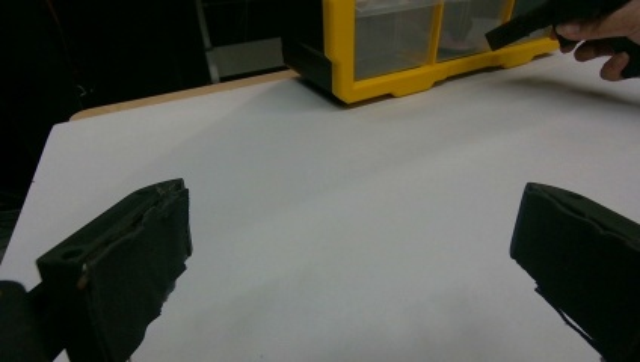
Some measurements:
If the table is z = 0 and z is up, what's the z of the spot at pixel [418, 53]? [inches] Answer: 1.6 in.
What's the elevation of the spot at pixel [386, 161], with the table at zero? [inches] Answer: 0.0 in.
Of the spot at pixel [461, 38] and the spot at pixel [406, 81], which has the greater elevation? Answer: The spot at pixel [461, 38].
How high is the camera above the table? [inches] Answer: 5.8 in.
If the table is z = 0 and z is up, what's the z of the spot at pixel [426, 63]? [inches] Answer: 1.1 in.
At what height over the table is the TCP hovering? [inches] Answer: 3.1 in.
